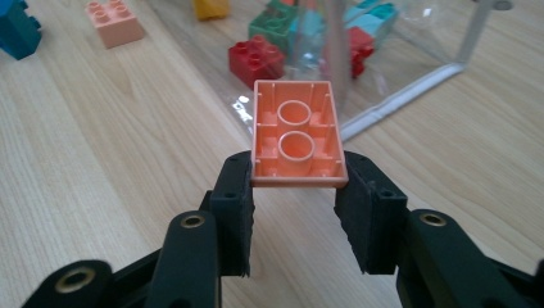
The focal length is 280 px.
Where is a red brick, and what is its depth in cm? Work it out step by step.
Location: (257, 60)
Edge pixels: (232, 71), (279, 51)
Apparent size = sqrt((279 - 232)**2 + (71 - 51)**2) = 51 px
Physical size ~ 3.9 cm
Depth = focal length * physical size / apparent size = 280 * 3.9 / 51 = 21.4 cm
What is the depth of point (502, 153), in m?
0.19
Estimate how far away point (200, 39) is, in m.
0.24
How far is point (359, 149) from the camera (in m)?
0.19
